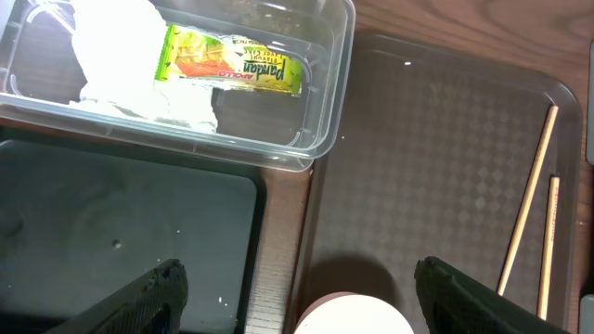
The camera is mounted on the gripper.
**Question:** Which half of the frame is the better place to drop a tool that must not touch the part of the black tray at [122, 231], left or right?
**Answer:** right

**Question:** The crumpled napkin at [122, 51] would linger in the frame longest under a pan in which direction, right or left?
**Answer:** left

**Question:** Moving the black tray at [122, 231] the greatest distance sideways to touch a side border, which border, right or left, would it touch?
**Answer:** right

